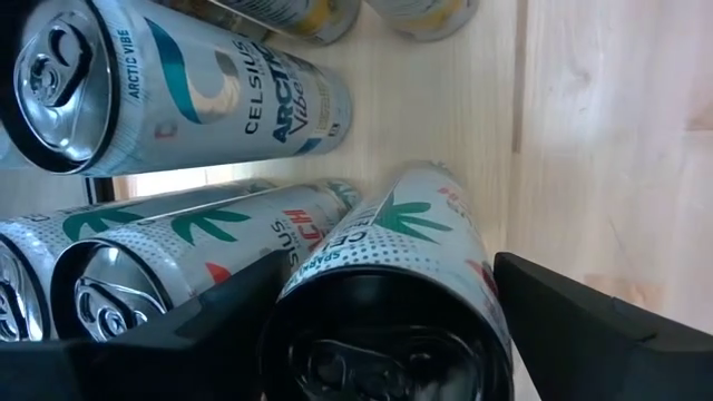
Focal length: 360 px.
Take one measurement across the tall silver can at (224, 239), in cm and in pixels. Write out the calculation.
Real size ≈ 15.2 cm
Opposite edges: (52, 306), (355, 190)
Apparent size = √((355 - 52)² + (306 - 190)²) = 324 px
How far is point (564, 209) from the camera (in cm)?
23.8
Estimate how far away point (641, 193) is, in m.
0.221
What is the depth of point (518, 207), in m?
0.247
